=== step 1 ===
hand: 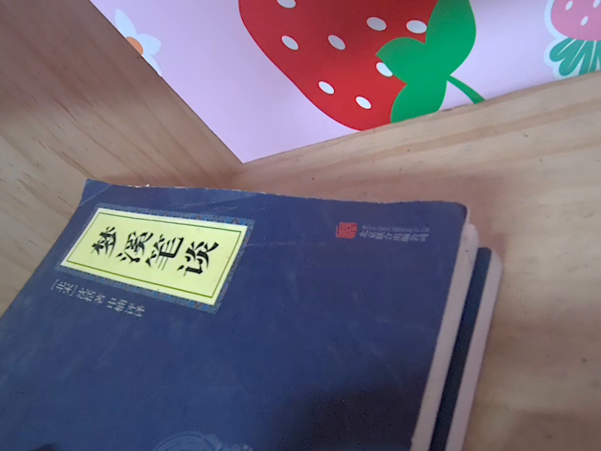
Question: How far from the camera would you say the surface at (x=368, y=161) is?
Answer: Estimated at 20.3 cm.

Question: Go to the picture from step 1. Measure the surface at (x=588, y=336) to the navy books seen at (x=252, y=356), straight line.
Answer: Estimated: 9.1 cm.

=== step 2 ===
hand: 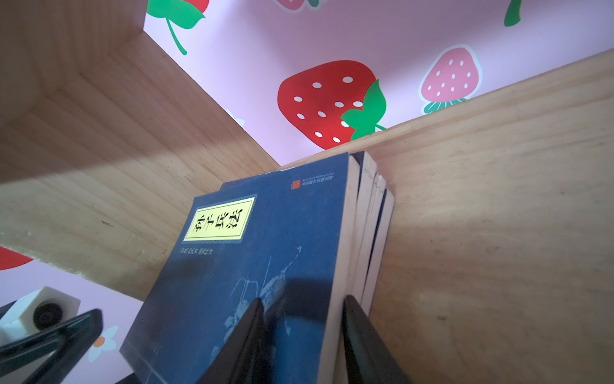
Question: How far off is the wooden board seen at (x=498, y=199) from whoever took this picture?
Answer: Estimated at 10.2 cm.

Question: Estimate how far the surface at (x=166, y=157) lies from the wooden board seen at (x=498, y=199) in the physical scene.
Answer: Best guess: 26.8 cm.

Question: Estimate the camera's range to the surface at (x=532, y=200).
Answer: I'd say 9.3 cm.

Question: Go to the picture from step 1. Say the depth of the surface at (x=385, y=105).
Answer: Around 39.0 cm.

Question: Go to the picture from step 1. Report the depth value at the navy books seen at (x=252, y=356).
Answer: Depth: 12.5 cm.

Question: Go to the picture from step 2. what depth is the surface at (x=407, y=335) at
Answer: 9.5 cm.

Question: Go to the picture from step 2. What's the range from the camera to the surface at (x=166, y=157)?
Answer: The depth is 22.5 cm.

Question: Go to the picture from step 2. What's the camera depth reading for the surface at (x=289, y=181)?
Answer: The camera is 14.6 cm from the surface at (x=289, y=181).

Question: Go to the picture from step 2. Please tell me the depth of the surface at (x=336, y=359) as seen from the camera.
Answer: 8.1 cm.

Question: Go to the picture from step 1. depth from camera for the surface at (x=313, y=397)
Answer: The camera is 10.9 cm from the surface at (x=313, y=397).

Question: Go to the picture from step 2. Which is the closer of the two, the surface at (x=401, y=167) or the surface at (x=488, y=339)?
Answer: Looks like the surface at (x=488, y=339).

